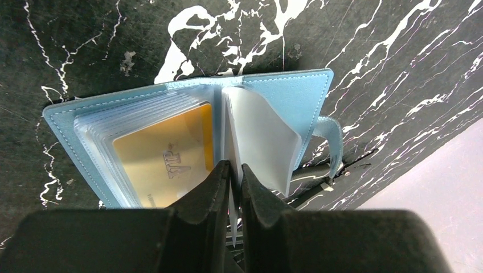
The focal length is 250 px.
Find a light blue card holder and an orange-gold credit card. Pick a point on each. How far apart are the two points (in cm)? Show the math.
Light blue card holder: pixel (292, 90), depth ≈ 16.4 cm
Orange-gold credit card: pixel (165, 152), depth ≈ 15.4 cm
Gap across the image ≈ 9.1 cm
Depth gap = 16.4 − 15.4 = 1.0 cm
Total distance = √(gap across the image² + depth gap²) = √(9.1² + 1.0²) = 9.2 cm
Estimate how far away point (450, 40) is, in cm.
21.0
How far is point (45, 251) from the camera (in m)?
0.030
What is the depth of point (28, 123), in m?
0.116
